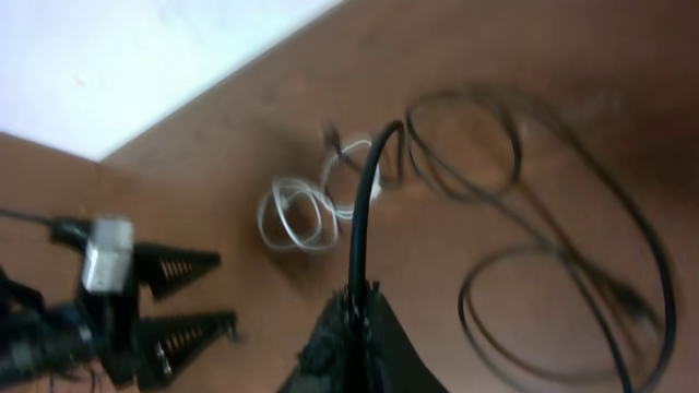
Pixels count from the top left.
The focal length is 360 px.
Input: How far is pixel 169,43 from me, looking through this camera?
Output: Approximately 60.3 cm
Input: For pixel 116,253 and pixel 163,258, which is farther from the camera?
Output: Pixel 163,258
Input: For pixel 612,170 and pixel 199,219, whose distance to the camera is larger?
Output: Pixel 199,219
